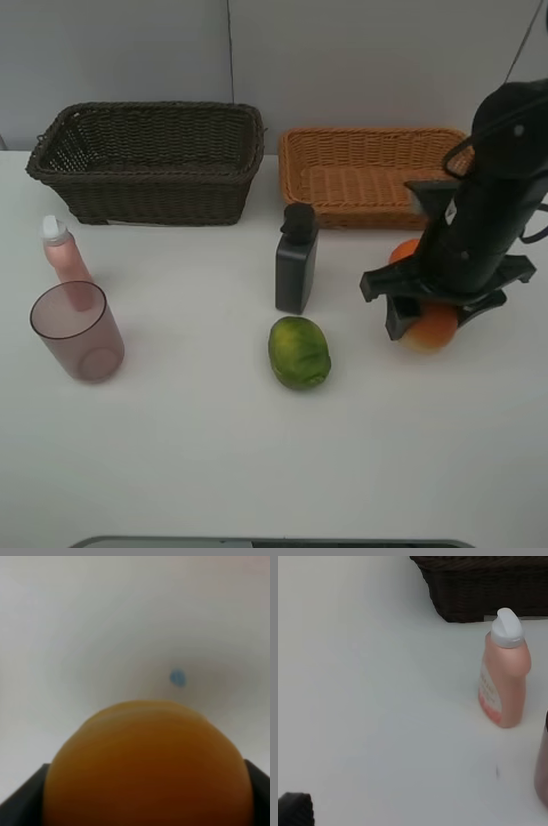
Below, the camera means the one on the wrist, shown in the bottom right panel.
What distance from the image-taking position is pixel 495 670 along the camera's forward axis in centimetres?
41.4

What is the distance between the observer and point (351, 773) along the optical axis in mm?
438

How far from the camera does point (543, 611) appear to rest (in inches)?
21.33

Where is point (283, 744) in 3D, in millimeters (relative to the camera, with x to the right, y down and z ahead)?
(-121, 50, 462)

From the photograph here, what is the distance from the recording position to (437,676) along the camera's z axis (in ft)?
1.659

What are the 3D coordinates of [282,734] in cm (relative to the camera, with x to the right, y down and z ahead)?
(-12.4, 4.2, 46.9)

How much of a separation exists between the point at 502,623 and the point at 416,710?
0.137 m

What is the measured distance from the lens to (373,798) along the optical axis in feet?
1.379

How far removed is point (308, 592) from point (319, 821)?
0.307m

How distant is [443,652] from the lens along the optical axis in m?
0.527

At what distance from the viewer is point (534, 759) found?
435mm

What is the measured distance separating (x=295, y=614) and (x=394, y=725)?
20.7 cm

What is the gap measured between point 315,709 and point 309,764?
0.206ft

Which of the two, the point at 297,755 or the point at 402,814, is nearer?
the point at 402,814

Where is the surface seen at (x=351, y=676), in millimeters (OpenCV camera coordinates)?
(-65, -16, 513)

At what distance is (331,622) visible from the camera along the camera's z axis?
56.8 cm

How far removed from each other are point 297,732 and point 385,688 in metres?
0.096

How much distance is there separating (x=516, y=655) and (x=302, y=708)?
0.734 feet

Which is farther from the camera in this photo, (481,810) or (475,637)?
(475,637)

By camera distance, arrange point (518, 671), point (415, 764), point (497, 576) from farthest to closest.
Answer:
point (497, 576), point (415, 764), point (518, 671)

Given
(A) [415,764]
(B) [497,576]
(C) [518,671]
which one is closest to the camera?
(C) [518,671]

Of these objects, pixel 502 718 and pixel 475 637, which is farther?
pixel 475 637

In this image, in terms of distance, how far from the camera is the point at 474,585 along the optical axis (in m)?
0.499
